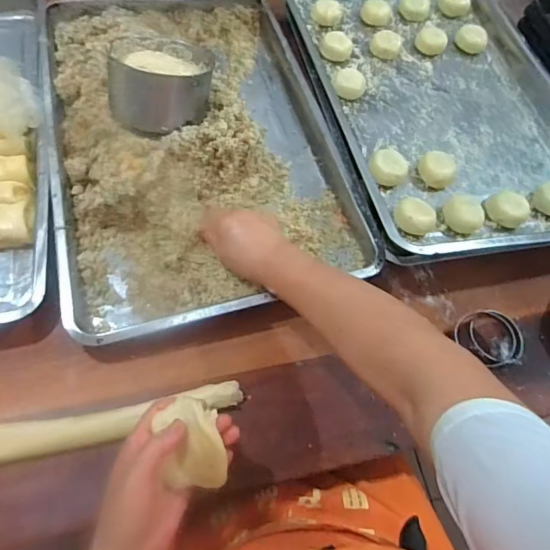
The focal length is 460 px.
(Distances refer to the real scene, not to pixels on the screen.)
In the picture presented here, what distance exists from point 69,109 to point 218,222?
0.30 meters

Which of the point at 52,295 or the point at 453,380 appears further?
the point at 52,295

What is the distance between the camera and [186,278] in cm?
57.4

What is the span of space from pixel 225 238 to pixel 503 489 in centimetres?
37.4

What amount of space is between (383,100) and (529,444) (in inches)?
23.38

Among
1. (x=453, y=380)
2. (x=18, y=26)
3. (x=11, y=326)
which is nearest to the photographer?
(x=453, y=380)

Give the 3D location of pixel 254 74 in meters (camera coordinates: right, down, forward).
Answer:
(-0.037, -0.344, 0.754)

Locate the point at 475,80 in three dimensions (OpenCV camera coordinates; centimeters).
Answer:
(34.5, -34.0, 78.9)

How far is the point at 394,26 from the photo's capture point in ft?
2.70

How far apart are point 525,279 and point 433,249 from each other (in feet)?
0.64

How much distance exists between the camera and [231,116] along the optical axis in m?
0.58

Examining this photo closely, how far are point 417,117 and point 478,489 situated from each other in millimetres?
591

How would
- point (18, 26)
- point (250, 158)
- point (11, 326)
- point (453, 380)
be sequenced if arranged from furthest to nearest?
point (18, 26) → point (250, 158) → point (11, 326) → point (453, 380)

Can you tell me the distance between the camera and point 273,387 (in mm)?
555

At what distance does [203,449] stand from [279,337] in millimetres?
200

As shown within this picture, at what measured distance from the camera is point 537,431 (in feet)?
0.99

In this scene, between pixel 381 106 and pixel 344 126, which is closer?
pixel 344 126

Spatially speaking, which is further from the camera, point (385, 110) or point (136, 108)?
point (385, 110)

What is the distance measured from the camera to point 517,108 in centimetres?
77.2

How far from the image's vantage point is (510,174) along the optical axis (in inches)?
27.91

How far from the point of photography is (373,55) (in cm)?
78.6

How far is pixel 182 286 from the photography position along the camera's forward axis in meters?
0.56

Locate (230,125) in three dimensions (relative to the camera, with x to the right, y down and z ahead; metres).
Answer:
(-0.060, -0.197, 0.580)
